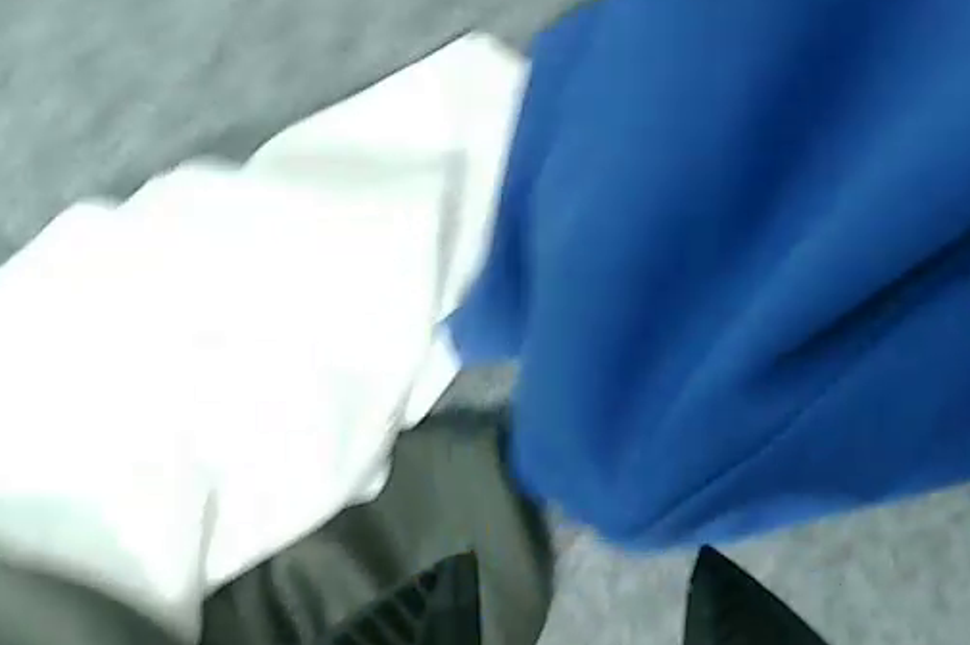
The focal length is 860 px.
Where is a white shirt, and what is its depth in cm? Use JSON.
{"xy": [206, 373], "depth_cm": 18.8}
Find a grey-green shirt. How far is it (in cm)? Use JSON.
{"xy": [438, 509], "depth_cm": 19.6}
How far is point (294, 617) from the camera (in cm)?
20.0
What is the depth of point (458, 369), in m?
0.197
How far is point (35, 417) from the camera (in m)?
0.188
